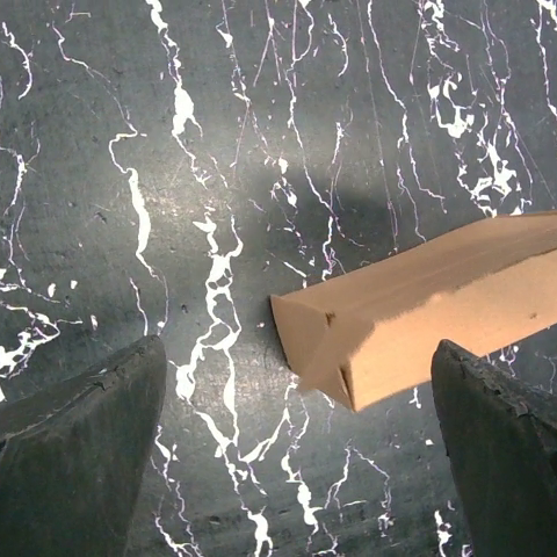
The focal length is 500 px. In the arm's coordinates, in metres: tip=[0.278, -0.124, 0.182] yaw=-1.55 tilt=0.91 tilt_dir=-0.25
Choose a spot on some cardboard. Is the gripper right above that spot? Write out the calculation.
Cardboard: at (493, 281)
Spot straight below the gripper: (210, 307)
Error right in the image ≈ 0.122 m
Error up in the image ≈ 0.017 m
Image right, in the arm's axes = (cos(yaw), sin(yaw)) = (cos(-1.55), sin(-1.55)) = (0.021, -1.000)
Image up, in the arm's axes = (-sin(yaw), cos(yaw)) = (1.000, 0.021)
Move = error right * image right + error up * image up = 0.122 * (0.021, -1.000) + 0.017 * (1.000, 0.021) = (0.020, -0.122) m
Goal = tip + move = (0.278, -0.124) + (0.020, -0.122) = (0.298, -0.246) m
Length of the move = sqrt(0.020^2 + (-0.122)^2) = 0.124 m
Lined up (within 0.02 m)? 0.124 >= 0.02, so no
